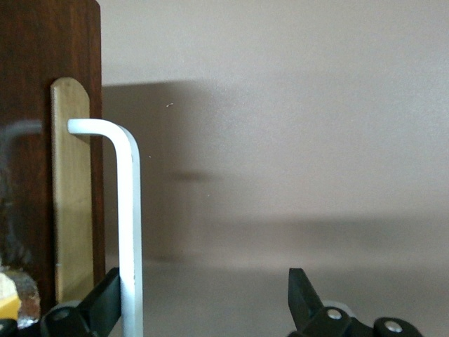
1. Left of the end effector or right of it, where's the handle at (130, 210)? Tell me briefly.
Easy: left.
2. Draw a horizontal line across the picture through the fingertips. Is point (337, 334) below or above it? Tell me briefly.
Point (337, 334) appears below the fingertips in the picture.
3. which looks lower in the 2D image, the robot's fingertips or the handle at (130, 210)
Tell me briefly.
In the 2D image, the robot's fingertips appear lower than the handle at (130, 210).
